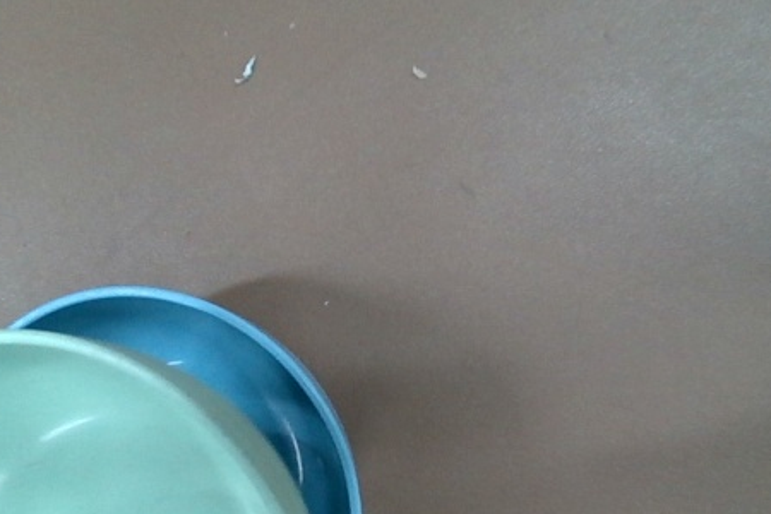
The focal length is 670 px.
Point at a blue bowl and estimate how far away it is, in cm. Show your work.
Position in the image: (177, 328)
Edges: (87, 290), (358, 495)
Apparent size = √((358 − 87)² + (495 − 290)²) = 340 px
True size ≈ 9.9 cm
Depth = focal length × true size ÷ apparent size = 670 × 9.9 ÷ 340 = 19.5 cm
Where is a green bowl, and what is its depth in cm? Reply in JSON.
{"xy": [40, 506], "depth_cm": 19.2}
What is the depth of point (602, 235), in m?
0.208
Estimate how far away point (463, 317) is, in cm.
21.8
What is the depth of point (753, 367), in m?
0.206
